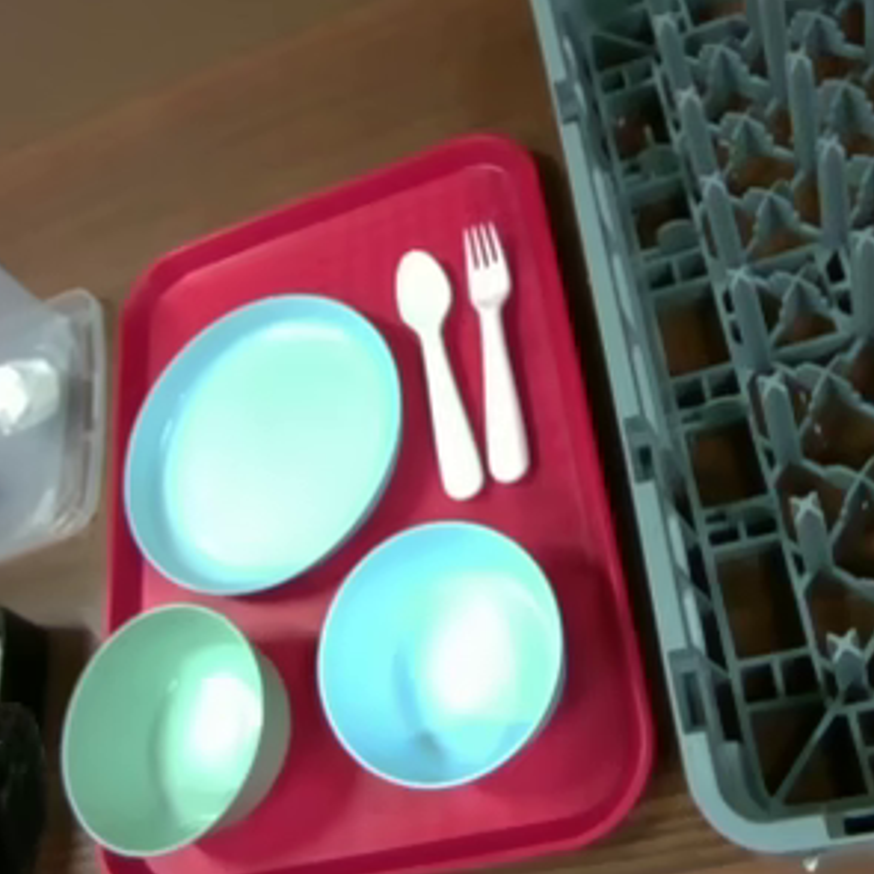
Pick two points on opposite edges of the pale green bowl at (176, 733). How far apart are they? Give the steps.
Actual size ~ 12.2 cm
Edge pixels: (65, 782), (275, 671)
Apparent size = sqrt((275 - 65)**2 + (782 - 671)**2) = 238 px
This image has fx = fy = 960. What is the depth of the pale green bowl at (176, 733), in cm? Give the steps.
Depth = focal length * actual size / apparent size = 960 * 12.2 / 238 = 49.2 cm
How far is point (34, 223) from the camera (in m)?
0.748
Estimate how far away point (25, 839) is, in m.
0.092
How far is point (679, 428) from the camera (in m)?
0.468
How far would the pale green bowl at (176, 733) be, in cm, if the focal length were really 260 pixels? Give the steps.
Depth = focal length * actual size / apparent size = 260 * 12.2 / 238 = 13.3 cm
